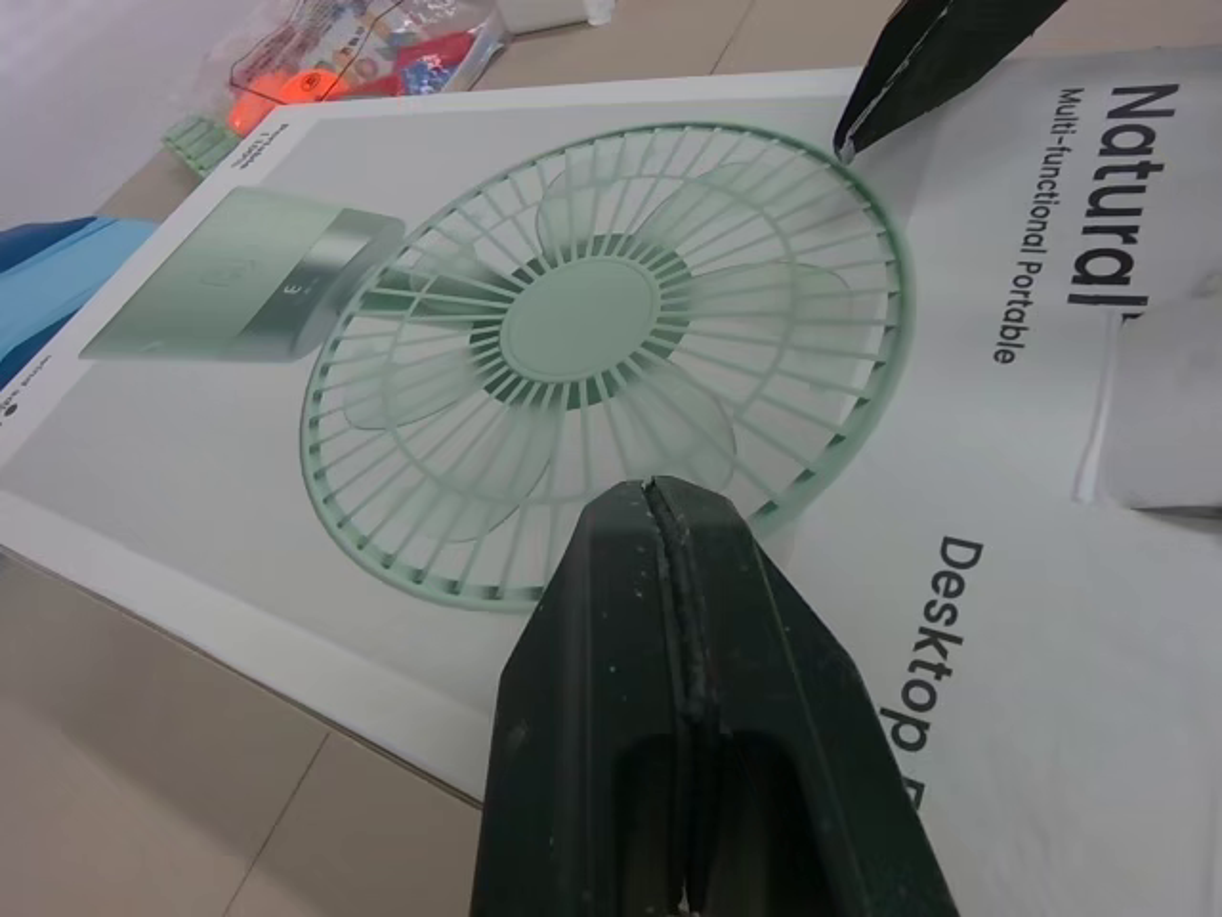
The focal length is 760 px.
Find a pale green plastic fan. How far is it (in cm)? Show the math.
Position in the image: (669, 297)
Edges: (304, 457), (900, 259)
Span in the image = sqrt((900 - 304)^2 + (457 - 259)^2) = 628 px
Real span: about 10.6 cm
Distance = focal length * real span / span in the image = 760 * 10.6 / 628 = 12.8 cm
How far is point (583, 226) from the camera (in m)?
0.146
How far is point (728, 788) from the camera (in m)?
0.062
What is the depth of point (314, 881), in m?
0.177
